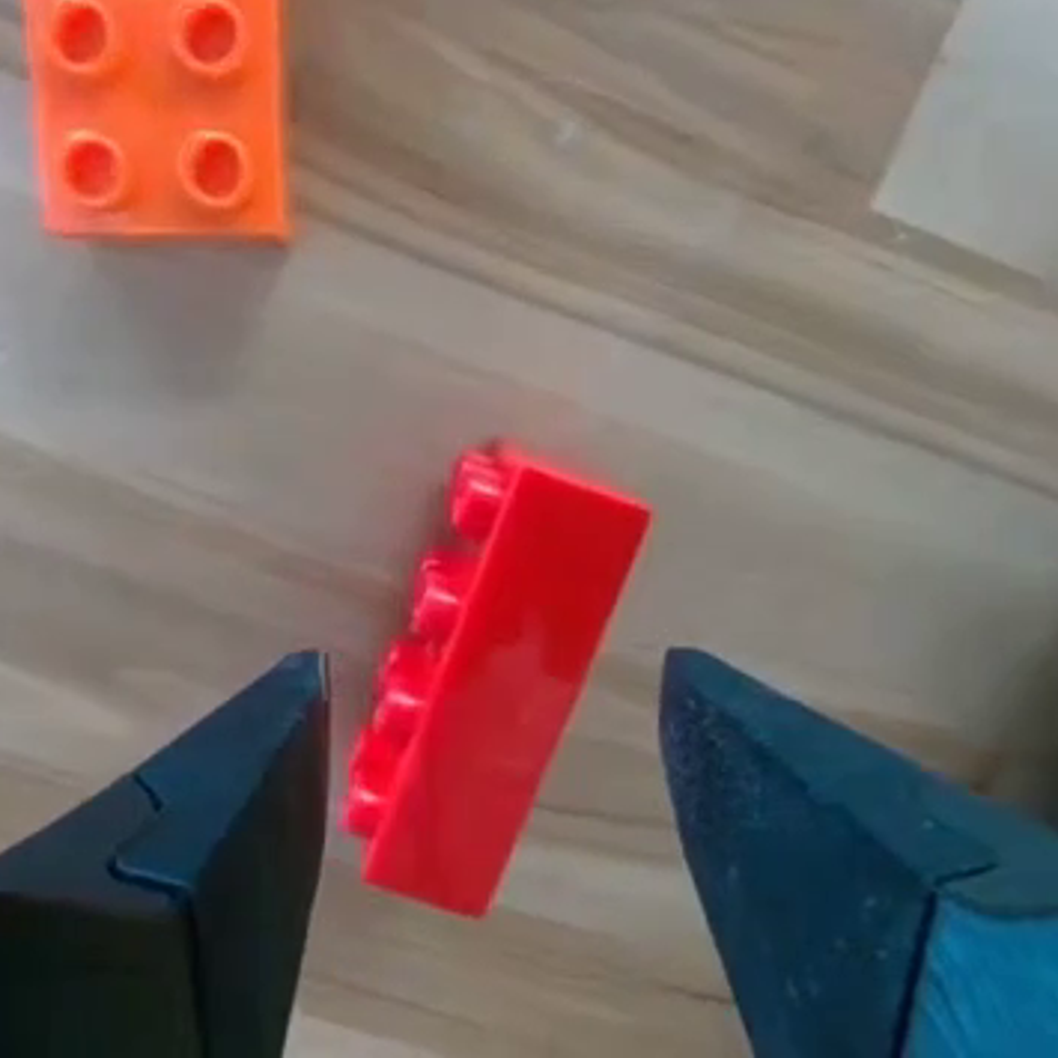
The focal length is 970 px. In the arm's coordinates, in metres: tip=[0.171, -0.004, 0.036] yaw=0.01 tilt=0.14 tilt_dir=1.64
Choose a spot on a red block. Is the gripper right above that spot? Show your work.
Red block: at (499, 686)
Going straight down, the gripper lands at: (494, 625)
Gap right in the picture ≈ 0.001 m
Gap up in the picture ≈ -0.008 m
Picture right, in the arm's axes = (cos(yaw), sin(yaw)) = (cos(0.01), sin(0.01)) = (1.000, 0.010)
Picture up, in the arm's axes = (-sin(yaw), cos(yaw)) = (-0.010, 1.000)
Move = gap right × picture right + gap up × picture up = 0.001 × (1.000, 0.010) + (-0.008) × (-0.010, 1.000) = (0.001, -0.008) m
Target = tip + move = (0.171, -0.004) + (0.001, -0.008) = (0.172, -0.012) m
Length of the move = √(0.001² + (-0.008)²) = 0.008 m
Lined up (within 0.02 m)? 0.008 < 0.02, so yes
